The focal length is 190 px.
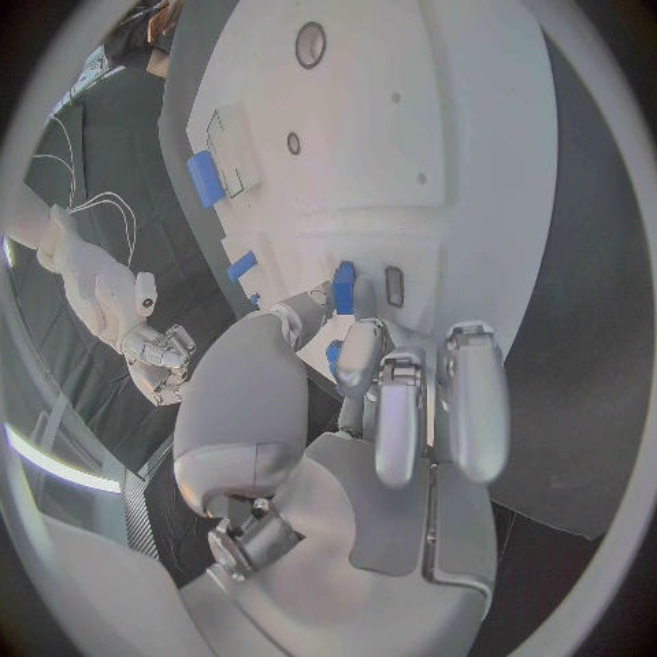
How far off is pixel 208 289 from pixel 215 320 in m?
0.19

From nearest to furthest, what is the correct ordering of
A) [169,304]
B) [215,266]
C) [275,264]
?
[275,264]
[215,266]
[169,304]

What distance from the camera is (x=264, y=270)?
22.0 cm

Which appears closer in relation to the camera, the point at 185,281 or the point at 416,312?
the point at 416,312

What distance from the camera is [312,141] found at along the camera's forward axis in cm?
8.8

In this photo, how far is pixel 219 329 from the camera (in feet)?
3.79

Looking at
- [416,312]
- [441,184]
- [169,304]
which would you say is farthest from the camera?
[169,304]

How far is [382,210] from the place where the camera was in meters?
0.09

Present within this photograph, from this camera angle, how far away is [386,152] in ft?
0.23

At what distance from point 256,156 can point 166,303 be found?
1069 mm

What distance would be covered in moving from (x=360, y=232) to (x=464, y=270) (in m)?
0.06

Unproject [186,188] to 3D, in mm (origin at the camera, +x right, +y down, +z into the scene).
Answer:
(-346, -273, 320)

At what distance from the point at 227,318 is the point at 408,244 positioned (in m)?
1.35

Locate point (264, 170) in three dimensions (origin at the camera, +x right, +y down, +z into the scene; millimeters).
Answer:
(-58, -112, 135)

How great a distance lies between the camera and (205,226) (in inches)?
14.05

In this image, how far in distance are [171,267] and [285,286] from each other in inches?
38.94

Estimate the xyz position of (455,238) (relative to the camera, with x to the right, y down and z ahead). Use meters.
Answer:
(0.061, -0.036, 0.076)

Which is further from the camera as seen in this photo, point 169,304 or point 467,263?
point 169,304

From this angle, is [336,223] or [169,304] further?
[169,304]

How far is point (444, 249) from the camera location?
83mm

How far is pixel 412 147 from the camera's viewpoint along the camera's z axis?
6.0 cm

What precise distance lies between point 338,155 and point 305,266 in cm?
9.1

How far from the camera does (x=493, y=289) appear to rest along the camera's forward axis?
0.07m
